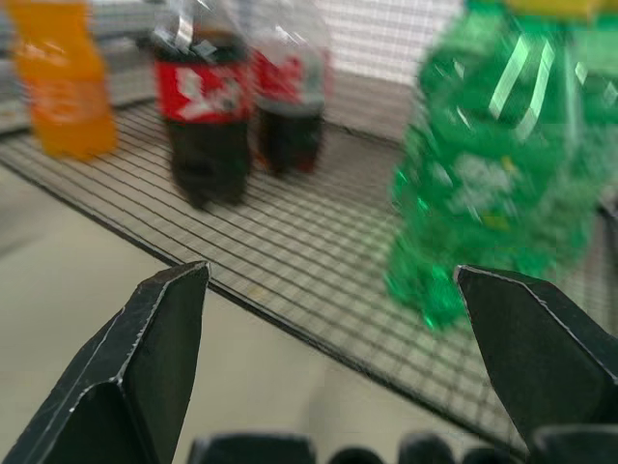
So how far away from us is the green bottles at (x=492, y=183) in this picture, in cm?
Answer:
Maybe 15.3 centimeters.
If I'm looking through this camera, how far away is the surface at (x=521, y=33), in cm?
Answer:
I'd estimate 13.4 centimeters.
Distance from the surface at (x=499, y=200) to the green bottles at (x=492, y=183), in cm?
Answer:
Straight line: 0.9 centimeters.
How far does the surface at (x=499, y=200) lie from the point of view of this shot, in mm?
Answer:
The depth is 156 millimeters.
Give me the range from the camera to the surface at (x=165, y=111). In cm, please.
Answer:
Estimated at 24.3 centimeters.
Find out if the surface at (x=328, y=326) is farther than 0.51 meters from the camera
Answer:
No.
